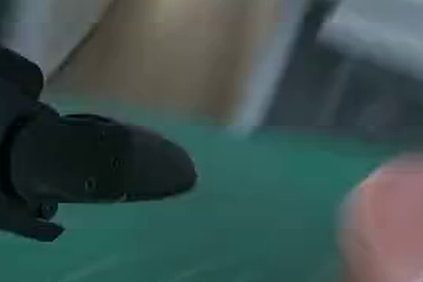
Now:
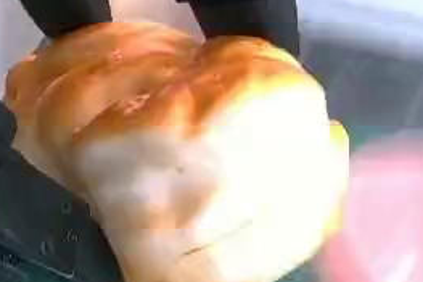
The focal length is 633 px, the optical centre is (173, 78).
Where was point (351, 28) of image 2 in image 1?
[395, 55]
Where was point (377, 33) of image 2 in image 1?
[420, 63]
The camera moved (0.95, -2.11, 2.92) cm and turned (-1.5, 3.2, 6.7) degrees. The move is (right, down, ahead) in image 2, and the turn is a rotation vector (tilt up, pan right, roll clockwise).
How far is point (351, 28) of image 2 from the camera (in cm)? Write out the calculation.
Match in image 1: (395, 55)
Lens distortion: small
Without the rotation = (395, 55) rotated by (1.5, -3.2, -6.7) degrees = (351, 16)
Disparity in y = 16 - 28 = -12 px
Pixels from centre = 16 - 78 = -62 px
Depth = (focal length × move down - pixels from centre × move ahead) / disparity = (633 × (-2.11) - (-62) × 2.92) / (-12) = (-1335.63 - (-181.04)) / (-12) = -1154.59 / (-12) = 96.2 cm
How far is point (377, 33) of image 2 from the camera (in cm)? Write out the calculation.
Match in image 1: (420, 63)
Lens distortion: small
Without the rotation = (420, 63) rotated by (1.5, -3.2, -6.7) degrees = (376, 21)
Disparity in y = 21 - 33 = -12 px
Pixels from centre = 21 - 78 = -57 px
Depth = (focal length × move down - pixels from centre × move ahead) / disparity = (633 × (-2.11) - (-57) × 2.92) / (-12) = (-1335.63 - (-166.44)) / (-12) = -1169.19 / (-12) = 97.4 cm
